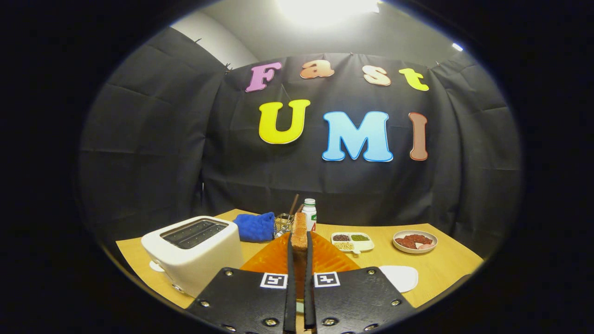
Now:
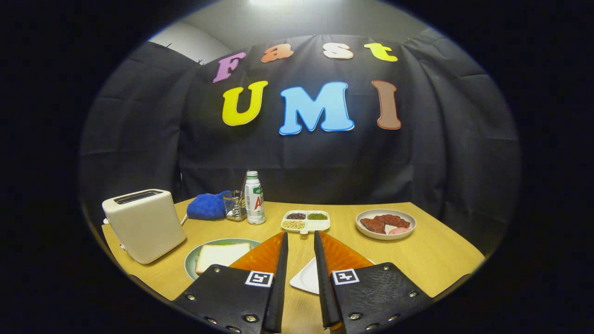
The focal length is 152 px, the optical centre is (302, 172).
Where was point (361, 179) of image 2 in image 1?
[391, 204]
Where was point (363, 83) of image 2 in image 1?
[400, 113]
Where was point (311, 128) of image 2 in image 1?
[354, 156]
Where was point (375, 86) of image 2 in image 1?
[411, 118]
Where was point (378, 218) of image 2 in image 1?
[408, 237]
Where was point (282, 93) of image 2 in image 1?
[325, 116]
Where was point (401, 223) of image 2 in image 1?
[426, 241]
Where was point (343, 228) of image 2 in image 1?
[382, 246]
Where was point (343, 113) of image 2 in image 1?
[384, 145]
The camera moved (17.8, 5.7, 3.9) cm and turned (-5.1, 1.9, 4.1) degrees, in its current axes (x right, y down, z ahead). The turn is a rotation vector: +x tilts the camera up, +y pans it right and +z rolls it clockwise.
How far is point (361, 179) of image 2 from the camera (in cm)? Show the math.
Match in image 1: (391, 204)
Lens distortion: too large to triangulate
Estimated depth ~ 65.6 cm
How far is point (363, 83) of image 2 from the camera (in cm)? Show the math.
Match in image 1: (400, 113)
Lens distortion: too large to triangulate
Estimated depth ~ 58.1 cm
